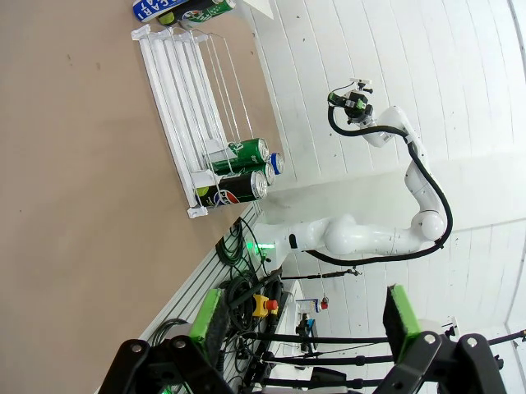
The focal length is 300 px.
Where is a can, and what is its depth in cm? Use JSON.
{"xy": [240, 188], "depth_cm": 53.1}
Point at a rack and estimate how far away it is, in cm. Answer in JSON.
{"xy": [176, 53], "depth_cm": 56.7}
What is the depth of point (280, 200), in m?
2.258
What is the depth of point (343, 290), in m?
2.371
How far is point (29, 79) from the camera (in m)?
0.270
